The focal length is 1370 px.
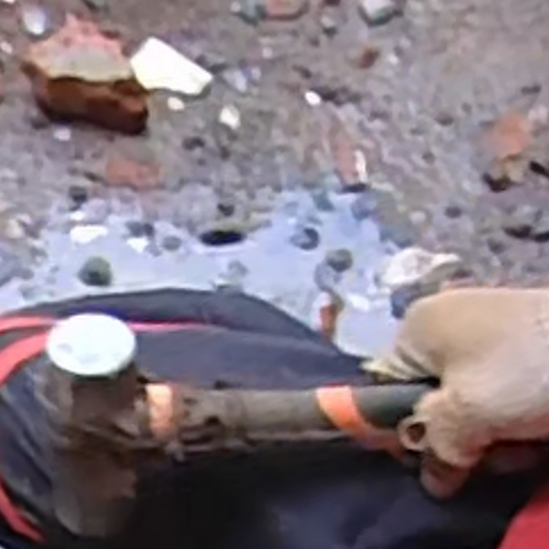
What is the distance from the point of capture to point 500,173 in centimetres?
101.7

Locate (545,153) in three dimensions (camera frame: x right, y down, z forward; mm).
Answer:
(200, -90, 1027)

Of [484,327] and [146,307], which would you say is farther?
[146,307]

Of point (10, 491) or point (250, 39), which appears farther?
point (250, 39)

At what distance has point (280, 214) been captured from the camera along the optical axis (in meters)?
0.995

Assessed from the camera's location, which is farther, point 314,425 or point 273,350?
point 273,350

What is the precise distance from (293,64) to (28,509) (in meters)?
0.511

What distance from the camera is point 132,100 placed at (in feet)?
3.316

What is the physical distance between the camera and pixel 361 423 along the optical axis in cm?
58.7

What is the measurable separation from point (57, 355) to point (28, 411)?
110 mm

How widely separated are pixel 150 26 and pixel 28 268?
0.229 metres

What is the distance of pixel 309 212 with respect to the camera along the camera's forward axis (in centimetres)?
99.6

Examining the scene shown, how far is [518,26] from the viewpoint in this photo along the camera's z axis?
1088 mm

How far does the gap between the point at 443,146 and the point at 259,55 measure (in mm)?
161

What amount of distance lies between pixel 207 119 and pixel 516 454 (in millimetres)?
500

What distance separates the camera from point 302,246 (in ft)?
3.224

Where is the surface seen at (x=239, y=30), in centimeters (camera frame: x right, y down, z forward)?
(-2.8, -19.2, 107.9)

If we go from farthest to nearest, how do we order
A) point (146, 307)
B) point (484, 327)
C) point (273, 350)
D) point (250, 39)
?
point (250, 39)
point (146, 307)
point (273, 350)
point (484, 327)

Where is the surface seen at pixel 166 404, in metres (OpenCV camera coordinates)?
(-0.046, 0.055, 0.576)

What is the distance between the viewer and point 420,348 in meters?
0.587

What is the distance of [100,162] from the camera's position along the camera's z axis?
1.014m

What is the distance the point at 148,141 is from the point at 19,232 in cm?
12.1

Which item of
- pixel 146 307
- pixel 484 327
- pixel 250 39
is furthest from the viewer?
pixel 250 39
